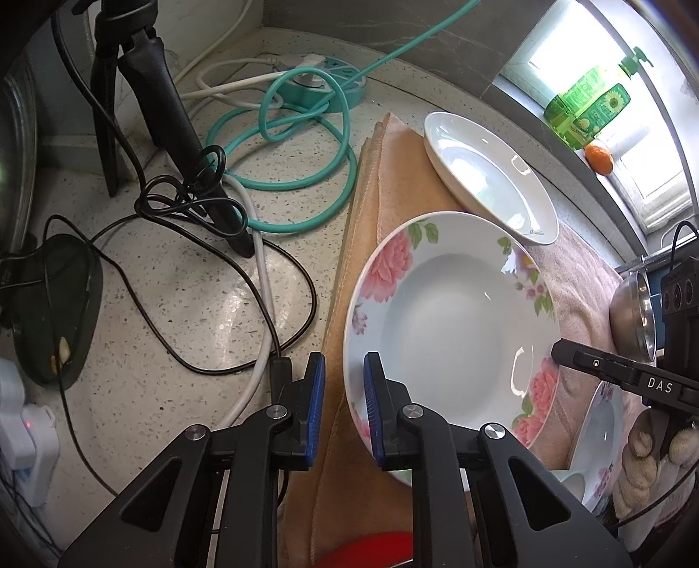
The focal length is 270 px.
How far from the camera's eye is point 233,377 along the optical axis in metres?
0.161

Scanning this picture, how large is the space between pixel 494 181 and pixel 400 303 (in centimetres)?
20.5

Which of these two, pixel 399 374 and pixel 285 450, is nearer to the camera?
pixel 285 450

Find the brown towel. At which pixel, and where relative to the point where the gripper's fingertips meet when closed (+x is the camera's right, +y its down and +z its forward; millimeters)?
(393, 192), offset (37, -108, 60)

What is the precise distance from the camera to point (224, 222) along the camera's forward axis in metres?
0.153

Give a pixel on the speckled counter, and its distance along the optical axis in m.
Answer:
[184,306], 0.165 m

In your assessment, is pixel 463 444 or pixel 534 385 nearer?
pixel 463 444

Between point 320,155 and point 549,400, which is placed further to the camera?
point 320,155

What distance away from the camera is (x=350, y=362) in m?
0.122

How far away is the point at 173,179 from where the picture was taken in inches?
3.97

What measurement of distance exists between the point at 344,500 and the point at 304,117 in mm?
304

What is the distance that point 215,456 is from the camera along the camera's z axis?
2.42 inches

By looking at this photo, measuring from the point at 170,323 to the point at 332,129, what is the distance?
23.8 centimetres

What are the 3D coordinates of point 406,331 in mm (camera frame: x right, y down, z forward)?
(38, 25, 161)

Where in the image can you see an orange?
[600,158]

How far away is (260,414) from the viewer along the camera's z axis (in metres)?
0.077

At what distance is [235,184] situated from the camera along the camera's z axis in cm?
19.0

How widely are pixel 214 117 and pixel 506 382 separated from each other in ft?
1.213

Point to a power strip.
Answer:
[328, 79]

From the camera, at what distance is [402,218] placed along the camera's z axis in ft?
0.609

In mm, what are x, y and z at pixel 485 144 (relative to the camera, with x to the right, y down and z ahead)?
(169, -175, 255)

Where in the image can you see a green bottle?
(586, 105)

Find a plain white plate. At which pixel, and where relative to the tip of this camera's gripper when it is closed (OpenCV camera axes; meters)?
[489, 175], offset (0.162, -0.163, 0.117)
